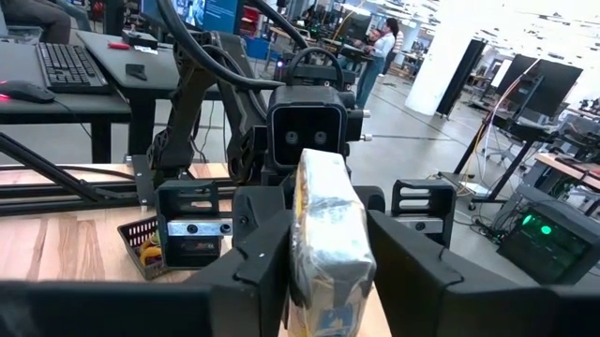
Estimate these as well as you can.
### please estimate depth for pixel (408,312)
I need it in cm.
About 7.3 cm from the camera.

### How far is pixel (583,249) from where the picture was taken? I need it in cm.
Approximately 225.1 cm.

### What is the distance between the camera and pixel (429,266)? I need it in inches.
The camera is 2.6 in from pixel (429,266).

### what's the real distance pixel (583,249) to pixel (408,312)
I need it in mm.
Around 3067 mm.

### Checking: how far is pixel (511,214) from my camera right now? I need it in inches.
113.1 in or so.

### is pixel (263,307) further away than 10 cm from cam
No

